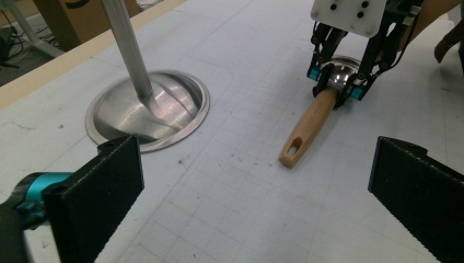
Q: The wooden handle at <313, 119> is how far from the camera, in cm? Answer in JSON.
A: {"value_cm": 25.3}
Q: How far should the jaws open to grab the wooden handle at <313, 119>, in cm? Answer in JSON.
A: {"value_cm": 2.2}
